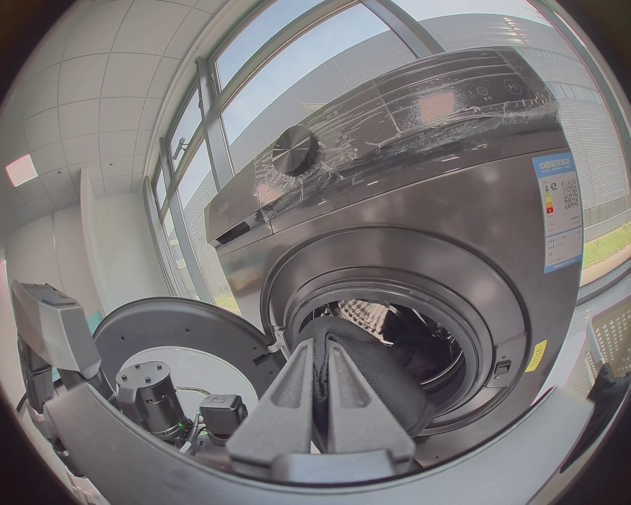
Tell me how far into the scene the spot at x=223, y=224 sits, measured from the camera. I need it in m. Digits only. 0.294
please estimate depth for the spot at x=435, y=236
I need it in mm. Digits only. 141
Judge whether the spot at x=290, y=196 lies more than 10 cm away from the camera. Yes.
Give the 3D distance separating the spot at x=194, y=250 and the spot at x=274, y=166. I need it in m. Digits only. 2.480
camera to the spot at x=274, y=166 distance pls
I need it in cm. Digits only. 19.0
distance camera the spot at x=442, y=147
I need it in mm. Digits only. 110
